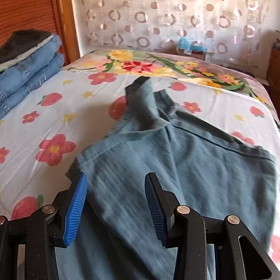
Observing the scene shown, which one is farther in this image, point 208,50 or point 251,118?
point 208,50

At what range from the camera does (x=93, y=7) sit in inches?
55.14

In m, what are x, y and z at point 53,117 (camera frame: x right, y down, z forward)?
(-0.135, -0.036, 0.257)

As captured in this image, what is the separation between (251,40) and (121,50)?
1.402 metres

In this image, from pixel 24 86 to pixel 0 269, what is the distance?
1.258 ft

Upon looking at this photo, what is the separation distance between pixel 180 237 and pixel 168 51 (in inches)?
73.96

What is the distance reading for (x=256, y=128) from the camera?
0.772 ft

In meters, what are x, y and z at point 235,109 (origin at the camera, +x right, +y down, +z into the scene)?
(0.164, -0.051, 0.272)

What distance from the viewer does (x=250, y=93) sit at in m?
0.866

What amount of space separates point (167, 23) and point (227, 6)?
0.686 metres

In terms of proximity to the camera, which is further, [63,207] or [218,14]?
[218,14]

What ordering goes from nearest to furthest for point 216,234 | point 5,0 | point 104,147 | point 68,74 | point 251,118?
point 216,234 → point 104,147 → point 251,118 → point 68,74 → point 5,0

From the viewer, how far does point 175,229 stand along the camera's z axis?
0.073 m

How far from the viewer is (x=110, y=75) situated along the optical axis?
35.2 centimetres

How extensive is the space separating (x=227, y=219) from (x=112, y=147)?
0.404ft

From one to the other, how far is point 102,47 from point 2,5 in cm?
120.5

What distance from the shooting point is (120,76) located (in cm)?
34.9

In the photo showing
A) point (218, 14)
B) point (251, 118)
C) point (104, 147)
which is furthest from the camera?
point (218, 14)

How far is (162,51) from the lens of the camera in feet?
5.512

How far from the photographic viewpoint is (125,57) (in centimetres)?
107.8

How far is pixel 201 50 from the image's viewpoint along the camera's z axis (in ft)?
5.138

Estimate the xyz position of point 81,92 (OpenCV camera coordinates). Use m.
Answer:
(-0.104, -0.086, 0.304)
